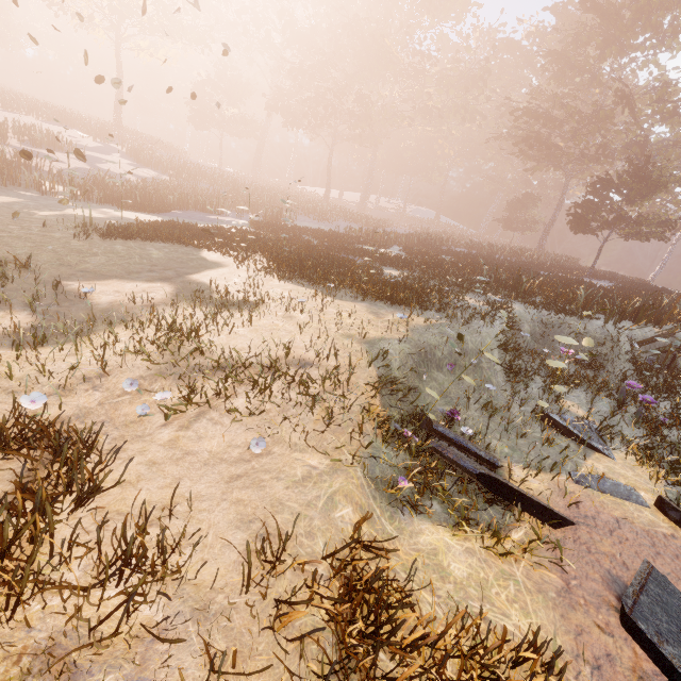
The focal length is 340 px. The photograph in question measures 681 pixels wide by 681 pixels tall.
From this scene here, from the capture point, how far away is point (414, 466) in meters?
4.66

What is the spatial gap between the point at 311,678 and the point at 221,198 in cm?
3454

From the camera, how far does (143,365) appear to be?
5.25m

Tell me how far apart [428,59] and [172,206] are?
1480 inches

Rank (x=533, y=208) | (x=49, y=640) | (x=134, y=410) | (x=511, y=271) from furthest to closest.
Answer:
(x=533, y=208) → (x=511, y=271) → (x=134, y=410) → (x=49, y=640)

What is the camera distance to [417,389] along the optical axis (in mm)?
6445

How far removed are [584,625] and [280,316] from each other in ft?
21.8

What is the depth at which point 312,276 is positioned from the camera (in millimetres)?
10352

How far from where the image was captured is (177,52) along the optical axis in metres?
43.1

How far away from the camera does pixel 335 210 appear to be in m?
44.8

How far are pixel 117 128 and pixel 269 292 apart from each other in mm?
45714

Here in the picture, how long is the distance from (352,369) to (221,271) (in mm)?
6523

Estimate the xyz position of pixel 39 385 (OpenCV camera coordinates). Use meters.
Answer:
(-4.12, 0.62, 4.67)

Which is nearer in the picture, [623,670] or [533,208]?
[623,670]

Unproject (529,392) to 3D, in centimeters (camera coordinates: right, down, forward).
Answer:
(458, 125, 825)

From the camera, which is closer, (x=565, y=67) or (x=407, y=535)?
(x=407, y=535)

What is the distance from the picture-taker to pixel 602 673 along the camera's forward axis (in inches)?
119

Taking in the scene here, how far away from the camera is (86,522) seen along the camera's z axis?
10.8 feet

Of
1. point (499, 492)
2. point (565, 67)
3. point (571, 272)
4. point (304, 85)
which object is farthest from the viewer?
point (304, 85)

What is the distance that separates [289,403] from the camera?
5.05m

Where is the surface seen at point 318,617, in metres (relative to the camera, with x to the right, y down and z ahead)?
(-0.18, 2.30, 2.83)

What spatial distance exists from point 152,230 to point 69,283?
4.93 metres

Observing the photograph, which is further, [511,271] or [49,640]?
[511,271]
